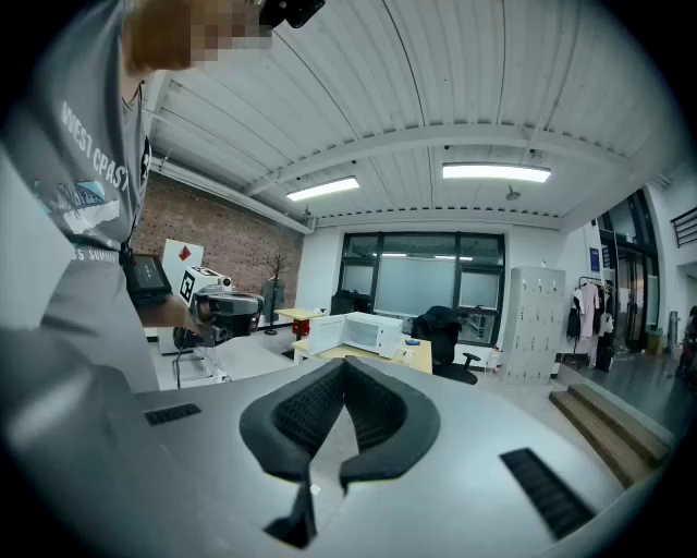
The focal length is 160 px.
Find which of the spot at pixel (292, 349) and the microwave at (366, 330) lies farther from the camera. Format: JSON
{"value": "spot at pixel (292, 349)"}
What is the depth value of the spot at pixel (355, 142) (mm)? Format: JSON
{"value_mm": 1618}
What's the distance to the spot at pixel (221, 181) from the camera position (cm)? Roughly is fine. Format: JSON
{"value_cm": 252}
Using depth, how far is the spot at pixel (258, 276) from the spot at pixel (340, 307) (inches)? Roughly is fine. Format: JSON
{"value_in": 78}
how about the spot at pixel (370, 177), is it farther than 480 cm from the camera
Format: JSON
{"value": false}
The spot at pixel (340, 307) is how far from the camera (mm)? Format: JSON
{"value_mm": 3602}
